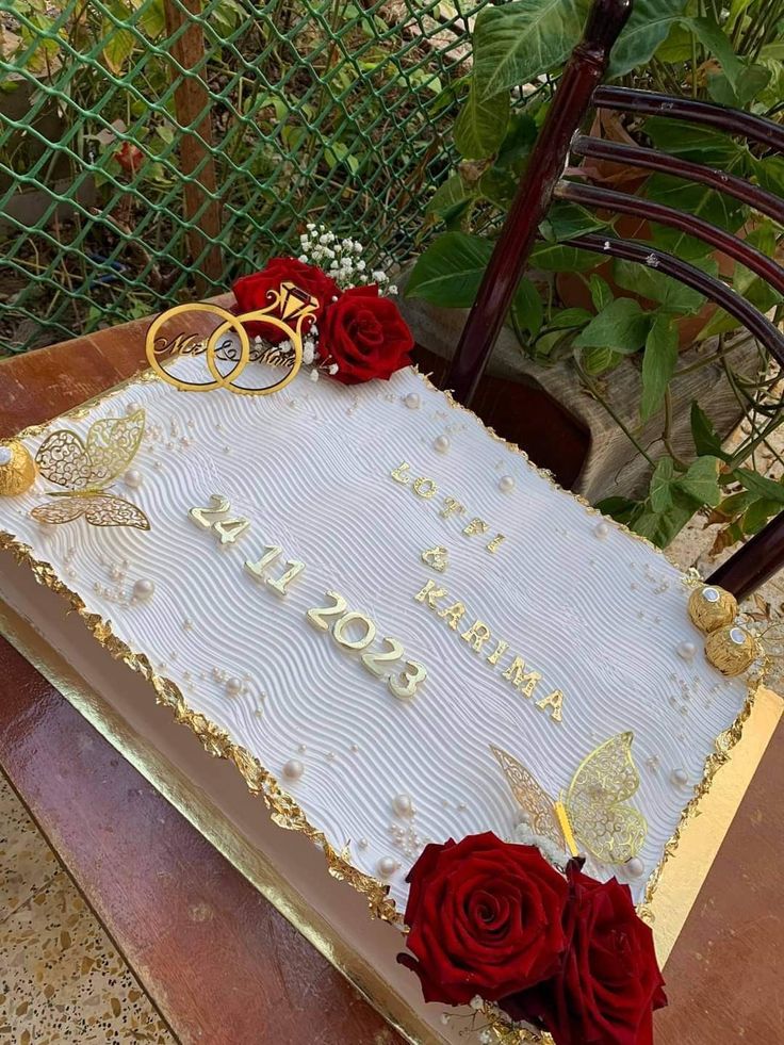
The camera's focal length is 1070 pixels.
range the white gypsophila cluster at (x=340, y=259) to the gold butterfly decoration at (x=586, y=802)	16.8 inches
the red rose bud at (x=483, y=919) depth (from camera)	19.8 inches
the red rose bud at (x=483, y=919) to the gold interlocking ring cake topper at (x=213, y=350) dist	14.8 inches
